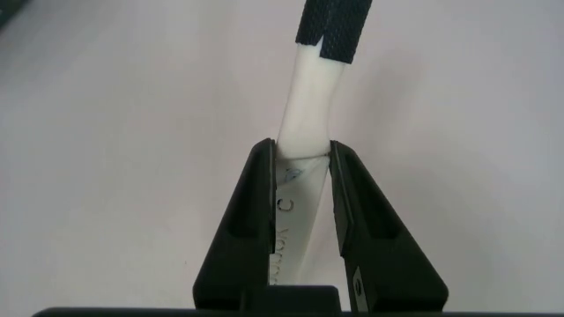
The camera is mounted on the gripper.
Give the depth of the spot at column 296, row 188 relative to the camera.
A: 11 cm
B: 6 cm
Answer: A
If I'm looking through this camera, how far away is the spot at column 200, row 106?
A: 30 cm
B: 7 cm
C: 18 cm
D: 11 cm
Answer: A
which is deeper the spot at column 137, row 272 or the spot at column 93, row 15
A: the spot at column 137, row 272
B: the spot at column 93, row 15
Answer: B
What is the distance between the camera and the spot at column 337, row 167?
A: 17 cm
B: 10 cm
Answer: B
